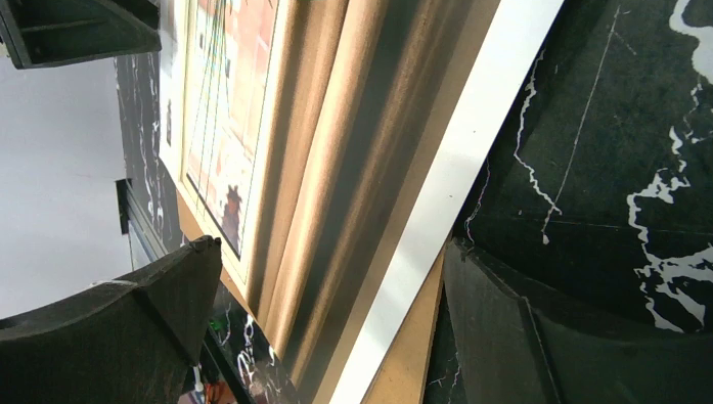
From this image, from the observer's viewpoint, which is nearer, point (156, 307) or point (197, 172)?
point (156, 307)

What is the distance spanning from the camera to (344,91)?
0.582 feet

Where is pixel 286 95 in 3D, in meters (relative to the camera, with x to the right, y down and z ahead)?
(-0.033, -0.051, 0.211)

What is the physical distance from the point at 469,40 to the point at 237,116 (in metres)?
0.166

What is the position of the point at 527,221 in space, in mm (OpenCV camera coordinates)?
(50, 6, 129)

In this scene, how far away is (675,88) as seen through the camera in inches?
3.72

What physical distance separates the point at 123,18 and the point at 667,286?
321 mm

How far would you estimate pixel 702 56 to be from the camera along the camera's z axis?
90 mm

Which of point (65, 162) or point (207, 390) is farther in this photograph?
point (65, 162)

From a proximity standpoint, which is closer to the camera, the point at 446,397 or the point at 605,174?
the point at 605,174

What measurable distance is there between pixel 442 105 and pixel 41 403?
12.2cm

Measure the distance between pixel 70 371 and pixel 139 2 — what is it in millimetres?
336

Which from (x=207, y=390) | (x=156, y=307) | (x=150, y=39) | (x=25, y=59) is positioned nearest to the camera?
(x=156, y=307)

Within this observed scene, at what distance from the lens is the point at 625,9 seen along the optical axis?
0.099 meters

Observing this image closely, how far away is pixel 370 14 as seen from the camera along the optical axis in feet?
0.516

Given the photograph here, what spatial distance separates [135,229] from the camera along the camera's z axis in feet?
2.043

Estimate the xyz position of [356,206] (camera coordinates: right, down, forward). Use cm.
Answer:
(0.0, 0.2, 18.6)

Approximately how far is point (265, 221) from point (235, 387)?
20.5cm

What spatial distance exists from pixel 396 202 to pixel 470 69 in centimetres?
5.7

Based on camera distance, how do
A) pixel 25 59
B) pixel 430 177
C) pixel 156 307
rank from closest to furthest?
1. pixel 156 307
2. pixel 430 177
3. pixel 25 59

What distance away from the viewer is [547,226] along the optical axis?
125mm

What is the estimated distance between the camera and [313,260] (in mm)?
222

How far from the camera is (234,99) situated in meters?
0.258
